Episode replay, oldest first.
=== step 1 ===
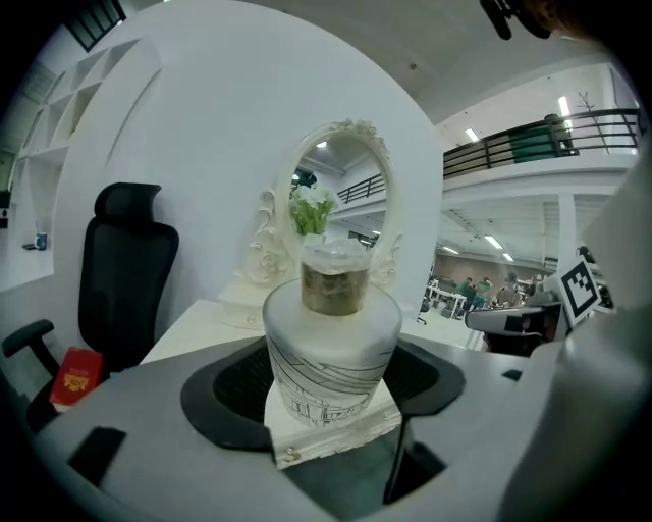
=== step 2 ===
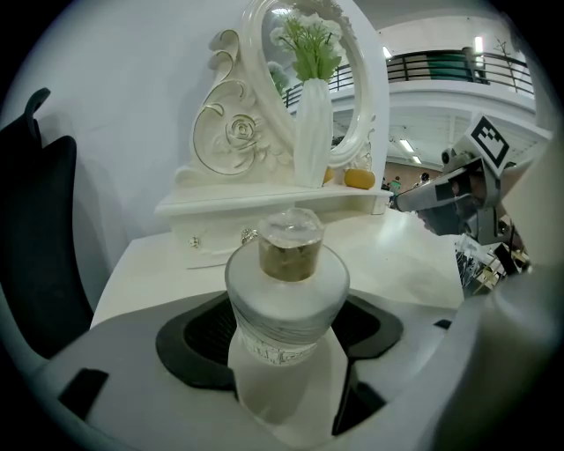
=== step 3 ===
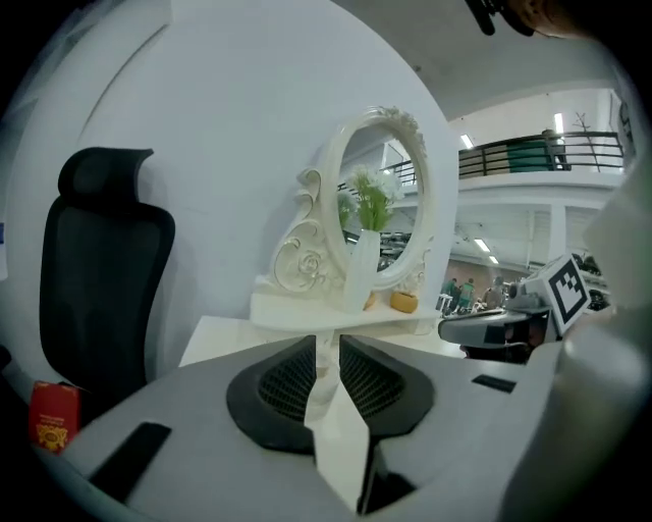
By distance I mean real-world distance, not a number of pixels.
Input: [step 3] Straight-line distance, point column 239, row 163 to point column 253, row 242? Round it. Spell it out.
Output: twenty-three centimetres
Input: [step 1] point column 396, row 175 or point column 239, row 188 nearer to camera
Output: point column 239, row 188
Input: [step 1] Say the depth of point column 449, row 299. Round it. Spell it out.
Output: four hundred twenty-six centimetres
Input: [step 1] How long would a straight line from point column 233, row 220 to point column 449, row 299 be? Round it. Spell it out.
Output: six hundred centimetres
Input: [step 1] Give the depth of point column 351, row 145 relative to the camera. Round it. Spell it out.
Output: fifty-seven centimetres
